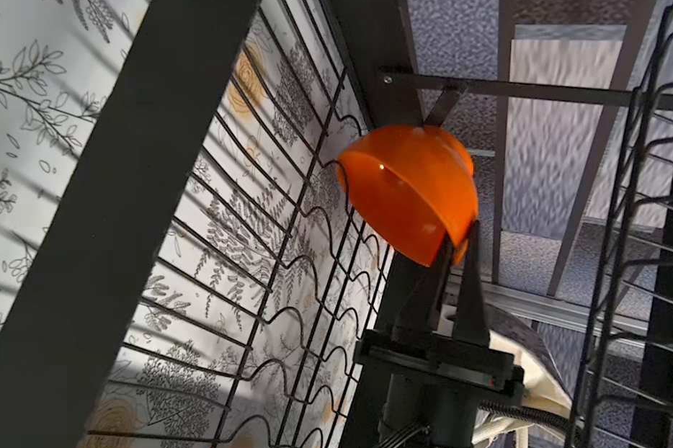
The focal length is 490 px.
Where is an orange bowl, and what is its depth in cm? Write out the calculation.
Pixel: (406, 169)
Edge pixels: (369, 133), (465, 238)
Size in pixels = √((465 - 369)² + (238 - 133)²) = 142 px
Actual size ≈ 8.7 cm
Distance = focal length · actual size / size in pixels = 490 · 8.7 / 142 = 30.0 cm
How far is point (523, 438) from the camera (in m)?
0.654
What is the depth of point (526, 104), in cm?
45.0
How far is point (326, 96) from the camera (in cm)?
35.8
